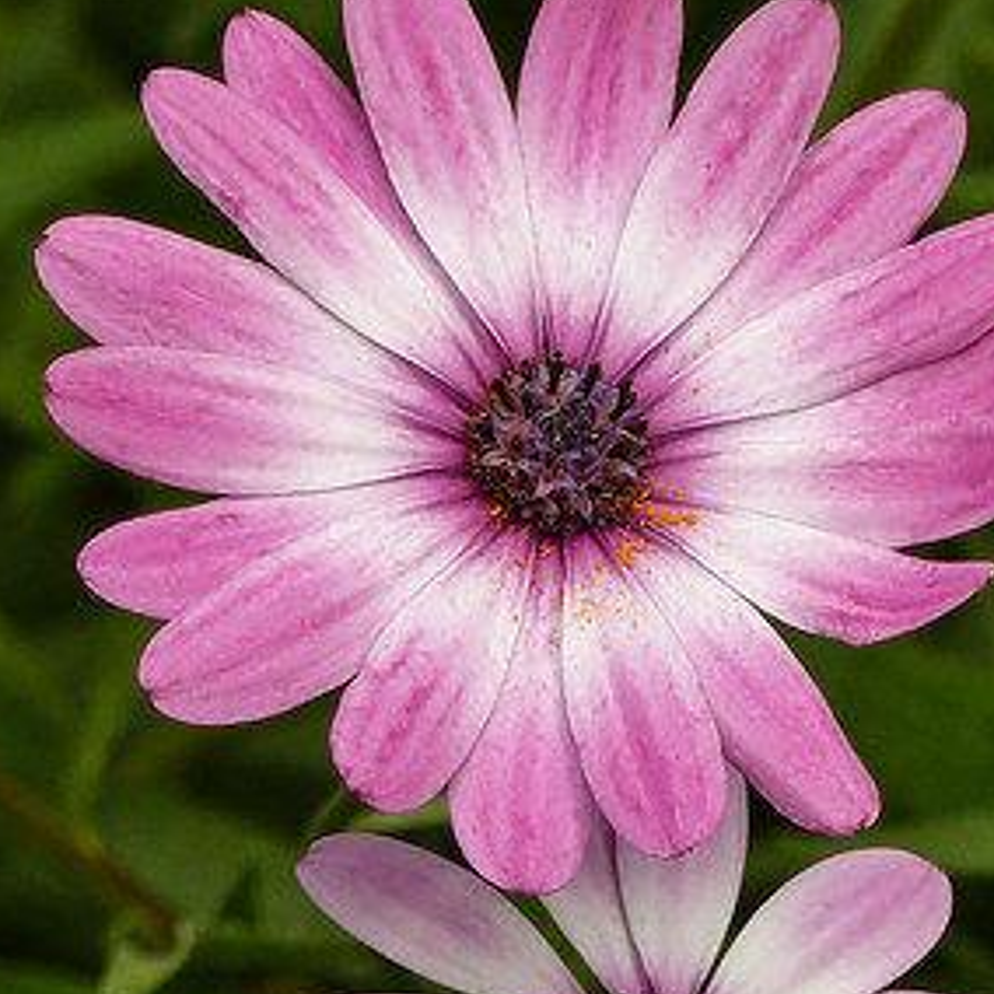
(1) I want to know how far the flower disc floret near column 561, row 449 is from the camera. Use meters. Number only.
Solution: 0.241
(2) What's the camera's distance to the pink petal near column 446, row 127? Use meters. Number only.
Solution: 0.236
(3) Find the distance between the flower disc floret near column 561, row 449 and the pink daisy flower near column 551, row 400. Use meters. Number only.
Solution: 0.005
